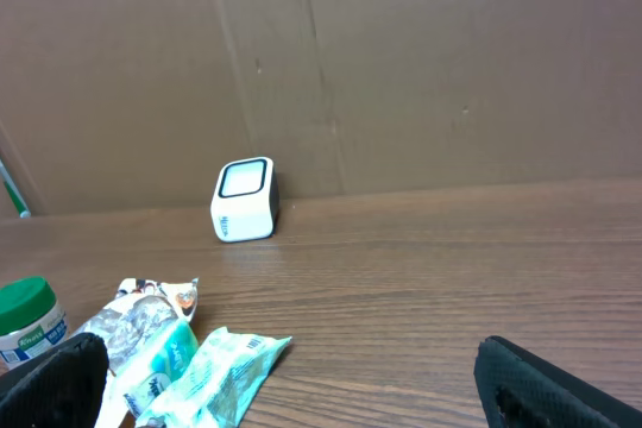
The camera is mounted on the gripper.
(1) Suppose the teal packet at (206, 400) gets bumped rightward in the photo. Does that move it toward the centre?
Solution: yes
(2) If we want the teal packet at (206, 400) and the green-lidded jar less likely to touch, which way should the green-lidded jar be nudged sideways in the picture, right or left?
Solution: left
(3) With respect to the green-lidded jar, does a leftward slide of the gripper in the camera image move it away from it or toward it?
Solution: toward it
